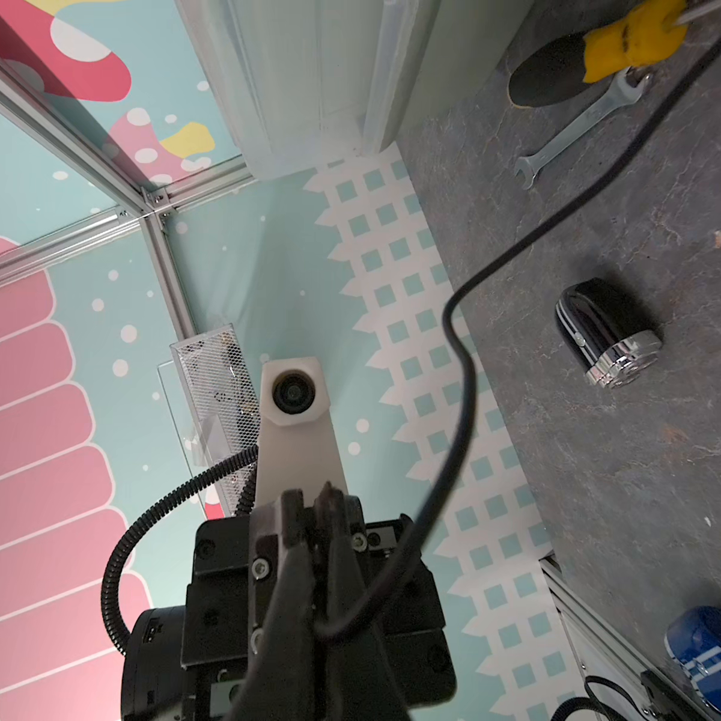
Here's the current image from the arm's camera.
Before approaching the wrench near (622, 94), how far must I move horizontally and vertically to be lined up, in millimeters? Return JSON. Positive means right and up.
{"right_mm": 171, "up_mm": 107}

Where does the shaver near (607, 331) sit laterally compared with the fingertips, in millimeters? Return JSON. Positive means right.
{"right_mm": 195}

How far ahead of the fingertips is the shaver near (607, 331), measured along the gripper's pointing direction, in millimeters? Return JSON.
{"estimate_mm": 188}

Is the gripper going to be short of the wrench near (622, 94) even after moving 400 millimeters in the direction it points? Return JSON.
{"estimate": false}

